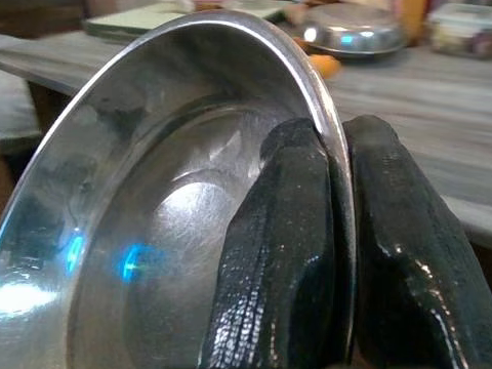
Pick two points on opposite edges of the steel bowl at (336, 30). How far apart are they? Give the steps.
True size ≈ 14.8 cm
Endpoints: (301, 30), (402, 30)
Size in the image = 402 - 301 = 101 px
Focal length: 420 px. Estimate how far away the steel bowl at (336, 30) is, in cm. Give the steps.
Depth = focal length × true size / size in the image = 420 × 14.8 / 101 = 61.5 cm
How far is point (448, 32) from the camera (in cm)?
63.7
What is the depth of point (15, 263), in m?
0.161
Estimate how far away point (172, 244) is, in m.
0.159
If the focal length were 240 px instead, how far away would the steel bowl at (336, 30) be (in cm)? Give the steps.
Depth = focal length × true size / size in the image = 240 × 14.8 / 101 = 35.2 cm
